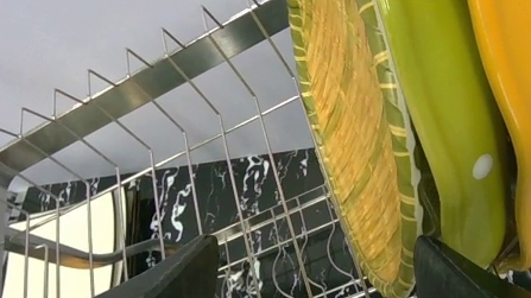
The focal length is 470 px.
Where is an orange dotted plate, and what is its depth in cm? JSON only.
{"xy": [519, 27], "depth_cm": 10.9}
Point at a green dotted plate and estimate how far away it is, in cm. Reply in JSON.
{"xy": [435, 51], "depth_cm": 11.3}
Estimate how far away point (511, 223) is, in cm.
14.4
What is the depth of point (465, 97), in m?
0.117
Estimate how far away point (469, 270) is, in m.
0.108
